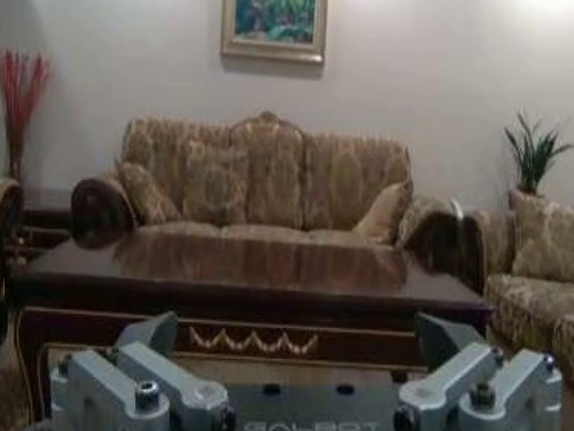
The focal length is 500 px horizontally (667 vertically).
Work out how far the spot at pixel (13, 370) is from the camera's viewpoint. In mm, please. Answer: Roughly 2289 millimetres.
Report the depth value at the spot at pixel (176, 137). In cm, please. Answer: Roughly 339.3 centimetres from the viewpoint.
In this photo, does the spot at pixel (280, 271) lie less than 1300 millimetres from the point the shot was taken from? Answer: no
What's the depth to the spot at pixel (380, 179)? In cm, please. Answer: Roughly 345.2 centimetres from the viewpoint.
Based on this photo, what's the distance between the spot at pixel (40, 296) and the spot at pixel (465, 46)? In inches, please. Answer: Looks like 126.4 inches.
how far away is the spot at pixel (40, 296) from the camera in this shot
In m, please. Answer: That's 1.709 metres.
